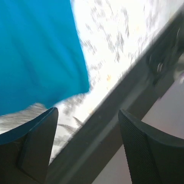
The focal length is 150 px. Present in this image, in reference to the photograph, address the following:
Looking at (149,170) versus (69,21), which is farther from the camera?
(69,21)

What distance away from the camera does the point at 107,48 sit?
0.231 meters

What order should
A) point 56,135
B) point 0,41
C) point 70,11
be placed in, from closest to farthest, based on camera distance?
point 0,41 → point 70,11 → point 56,135

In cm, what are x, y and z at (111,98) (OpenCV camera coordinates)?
(3.4, 1.2, 26.6)

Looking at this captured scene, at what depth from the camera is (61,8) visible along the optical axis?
0.589 ft

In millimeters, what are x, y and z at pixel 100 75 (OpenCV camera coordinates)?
(14, -26, 241)

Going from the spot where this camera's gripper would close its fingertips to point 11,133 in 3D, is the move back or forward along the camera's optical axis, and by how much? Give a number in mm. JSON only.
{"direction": "back", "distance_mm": 67}

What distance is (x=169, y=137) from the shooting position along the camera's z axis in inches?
3.14

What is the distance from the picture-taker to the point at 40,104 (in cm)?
20.2

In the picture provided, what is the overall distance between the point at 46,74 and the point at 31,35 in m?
0.049

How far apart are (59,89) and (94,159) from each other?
167 mm

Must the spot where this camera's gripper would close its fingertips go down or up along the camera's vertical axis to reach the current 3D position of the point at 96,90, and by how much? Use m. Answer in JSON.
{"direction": "up", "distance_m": 0.022}

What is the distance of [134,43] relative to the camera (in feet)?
0.841

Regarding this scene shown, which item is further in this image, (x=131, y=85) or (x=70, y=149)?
(x=131, y=85)

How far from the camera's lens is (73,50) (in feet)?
0.665

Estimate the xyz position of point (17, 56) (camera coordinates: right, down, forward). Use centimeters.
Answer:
(-8.6, -4.1, 17.0)

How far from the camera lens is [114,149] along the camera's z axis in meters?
0.313

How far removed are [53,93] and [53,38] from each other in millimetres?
70

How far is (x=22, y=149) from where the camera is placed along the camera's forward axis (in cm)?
7.3

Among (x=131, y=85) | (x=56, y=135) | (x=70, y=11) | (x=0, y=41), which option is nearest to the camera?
(x=0, y=41)

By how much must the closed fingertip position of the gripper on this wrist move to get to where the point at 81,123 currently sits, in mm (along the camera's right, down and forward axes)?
(-12, 33, 100)

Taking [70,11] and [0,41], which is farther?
[70,11]

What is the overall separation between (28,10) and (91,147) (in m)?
0.234

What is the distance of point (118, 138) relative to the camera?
0.309 metres

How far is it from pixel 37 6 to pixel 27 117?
136mm

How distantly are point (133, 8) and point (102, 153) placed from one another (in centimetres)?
26.5

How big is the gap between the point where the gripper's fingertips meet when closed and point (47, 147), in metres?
0.051
